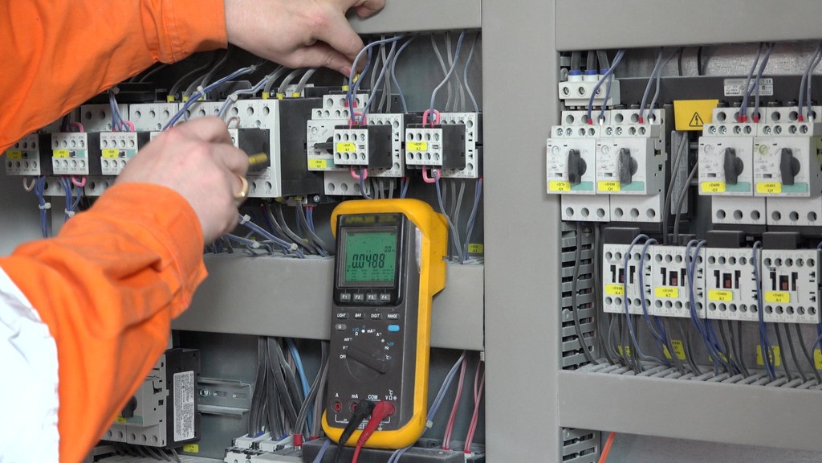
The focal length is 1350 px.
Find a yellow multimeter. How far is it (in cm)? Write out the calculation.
Pixel: (384, 313)
Endpoints: (374, 447), (391, 199)
Span in pixels = sqrt((391 - 374)**2 + (447 - 199)**2) = 249 px
Physical span ~ 21.4 cm
Distance from the camera = focal length * physical span / span in pixels = 1350 * 21.4 / 249 = 116.0 cm
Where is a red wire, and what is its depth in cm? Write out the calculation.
Pixel: (453, 409)
Endpoints: (445, 449), (465, 362)
Span in pixels = sqrt((465 - 445)**2 + (449 - 362)**2) = 89 px
Physical span ~ 8.1 cm
Distance from the camera = focal length * physical span / span in pixels = 1350 * 8.1 / 89 = 122.9 cm
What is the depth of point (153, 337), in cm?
86.3
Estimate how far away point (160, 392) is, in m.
1.323
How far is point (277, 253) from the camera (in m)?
1.292
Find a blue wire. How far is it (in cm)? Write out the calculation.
Pixel: (761, 316)
Endpoints: (754, 243), (771, 379)
Span in pixels = sqrt((771 - 754)**2 + (379 - 243)**2) = 137 px
Physical span ~ 11.4 cm
Distance from the camera = focal length * physical span / span in pixels = 1350 * 11.4 / 137 = 112.3 cm
